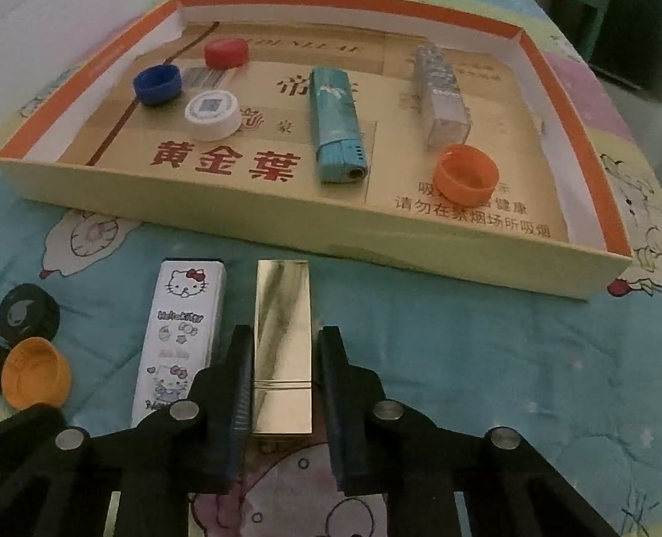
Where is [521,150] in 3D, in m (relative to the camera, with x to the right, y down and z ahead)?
(0.111, -0.065, 0.192)

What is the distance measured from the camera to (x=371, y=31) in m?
0.27

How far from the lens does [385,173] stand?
17.5 cm

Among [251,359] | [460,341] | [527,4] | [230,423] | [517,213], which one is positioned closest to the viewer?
[230,423]

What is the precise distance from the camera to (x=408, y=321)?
13.8 centimetres

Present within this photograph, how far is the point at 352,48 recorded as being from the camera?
0.25 meters

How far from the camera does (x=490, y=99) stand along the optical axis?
0.712ft

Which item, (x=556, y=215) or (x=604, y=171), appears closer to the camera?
(x=604, y=171)

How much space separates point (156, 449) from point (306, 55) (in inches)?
9.82

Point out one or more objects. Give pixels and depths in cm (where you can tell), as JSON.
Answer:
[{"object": "white Hello Kitty box", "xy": [180, 335], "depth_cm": 11.9}, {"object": "teal lighter", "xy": [334, 124], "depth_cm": 17.1}, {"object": "shiny gold box", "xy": [283, 308], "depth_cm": 12.0}, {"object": "orange cap", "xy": [470, 173], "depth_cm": 17.0}, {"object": "clear box", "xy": [442, 100]}]

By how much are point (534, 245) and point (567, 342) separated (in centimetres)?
4.8

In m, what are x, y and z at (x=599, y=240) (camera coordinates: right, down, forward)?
(0.122, -0.010, 0.141)

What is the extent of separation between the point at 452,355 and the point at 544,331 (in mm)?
44

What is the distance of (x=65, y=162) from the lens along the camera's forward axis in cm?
17.5

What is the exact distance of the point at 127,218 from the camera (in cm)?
15.4

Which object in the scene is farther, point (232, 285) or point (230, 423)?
point (232, 285)

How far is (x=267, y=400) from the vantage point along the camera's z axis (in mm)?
107

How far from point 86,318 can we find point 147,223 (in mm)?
51
